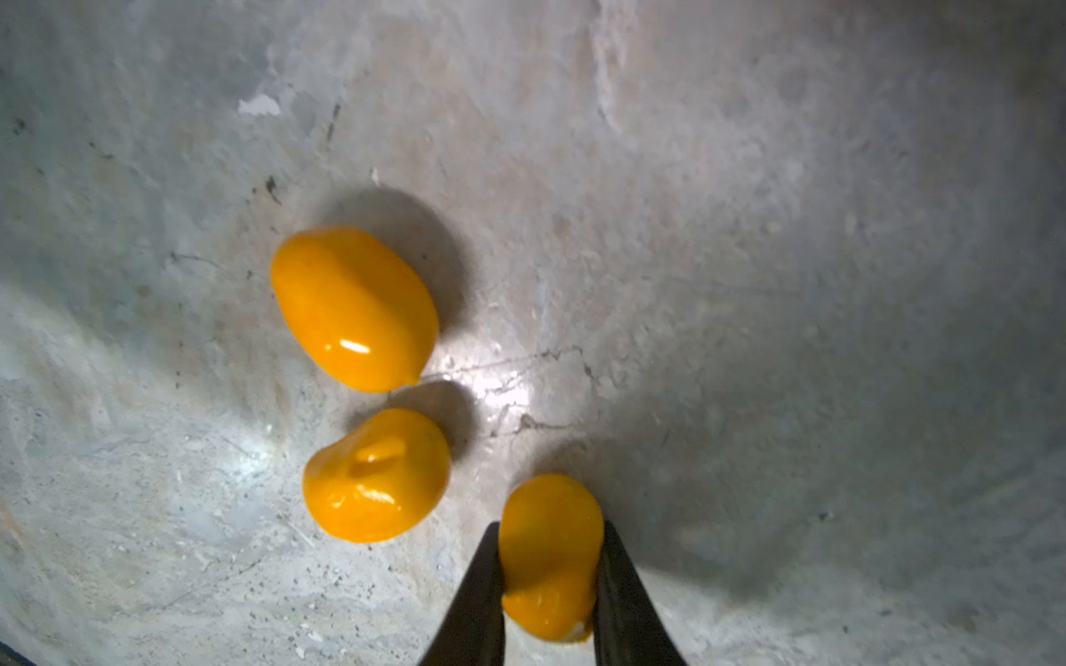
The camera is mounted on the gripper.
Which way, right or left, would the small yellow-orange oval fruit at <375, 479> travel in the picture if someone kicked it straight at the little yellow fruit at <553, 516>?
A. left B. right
B.

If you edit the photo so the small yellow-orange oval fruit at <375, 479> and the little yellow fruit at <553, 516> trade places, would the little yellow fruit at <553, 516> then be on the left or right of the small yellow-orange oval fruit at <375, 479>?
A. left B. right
A.

